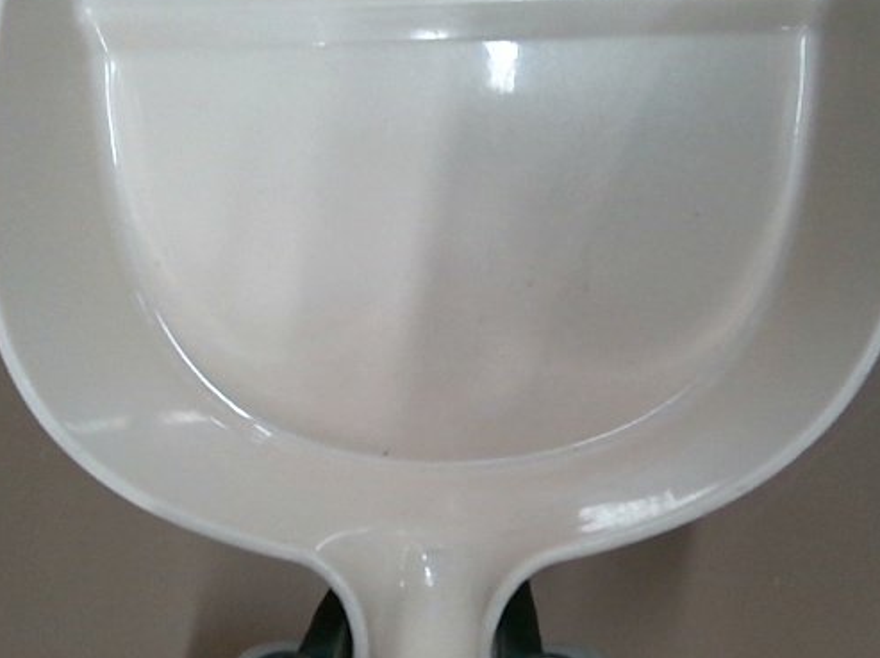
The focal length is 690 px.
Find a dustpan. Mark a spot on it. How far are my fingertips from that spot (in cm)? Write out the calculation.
Where the fingertips would meet: pixel (429, 641), depth ~ 16.4 cm
Dustpan: pixel (425, 275), depth ~ 20.1 cm
Ahead = object depth - fingertip depth = 20.1 - 16.4 = 3.7 cm
Right of the fingertips ~ -0.3 cm
Down from the fingertips ~ -9.3 cm
Total distance = sqrt(ahead**2 + right**2 + down**2) = sqrt(3.7**2 + (-0.3)**2 + (-9.3)**2) = 10.0 cm
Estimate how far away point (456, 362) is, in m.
0.199
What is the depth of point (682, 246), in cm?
19.6
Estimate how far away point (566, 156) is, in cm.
19.9
